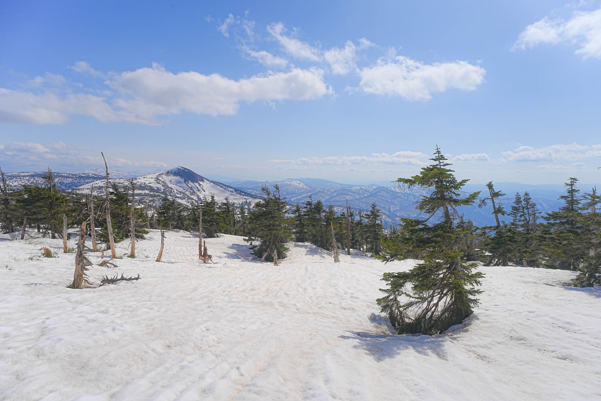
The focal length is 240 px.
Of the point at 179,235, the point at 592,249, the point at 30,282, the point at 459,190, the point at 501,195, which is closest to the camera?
the point at 459,190

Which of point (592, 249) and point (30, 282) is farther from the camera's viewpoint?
point (592, 249)

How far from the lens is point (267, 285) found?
48.9 ft

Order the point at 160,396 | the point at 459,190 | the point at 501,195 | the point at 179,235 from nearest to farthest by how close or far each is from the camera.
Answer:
the point at 160,396 → the point at 459,190 → the point at 501,195 → the point at 179,235

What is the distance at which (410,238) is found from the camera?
906cm

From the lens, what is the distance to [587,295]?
465 inches

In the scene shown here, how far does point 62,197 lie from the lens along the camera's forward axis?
28375 millimetres

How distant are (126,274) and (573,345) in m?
20.7

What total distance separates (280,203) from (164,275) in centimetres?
1899

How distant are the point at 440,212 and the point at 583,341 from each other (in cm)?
527

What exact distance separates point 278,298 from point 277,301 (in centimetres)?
52

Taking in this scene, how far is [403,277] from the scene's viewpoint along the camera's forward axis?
361 inches

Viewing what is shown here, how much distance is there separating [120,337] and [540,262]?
131 ft

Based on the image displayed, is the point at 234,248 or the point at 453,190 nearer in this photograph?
the point at 453,190

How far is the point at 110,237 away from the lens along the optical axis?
20.2 m

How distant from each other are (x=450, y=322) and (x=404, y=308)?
1767mm

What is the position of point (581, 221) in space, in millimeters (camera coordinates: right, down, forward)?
(19894, 1496, 16906)

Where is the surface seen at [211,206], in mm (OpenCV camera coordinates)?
(-18538, 1210, 49875)

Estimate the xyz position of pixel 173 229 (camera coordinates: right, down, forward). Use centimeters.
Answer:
(-2947, 667, 5556)

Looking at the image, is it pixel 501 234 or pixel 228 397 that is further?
pixel 501 234

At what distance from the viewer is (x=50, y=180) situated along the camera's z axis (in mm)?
28875

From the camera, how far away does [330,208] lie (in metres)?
39.8

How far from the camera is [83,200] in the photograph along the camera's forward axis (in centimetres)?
3697
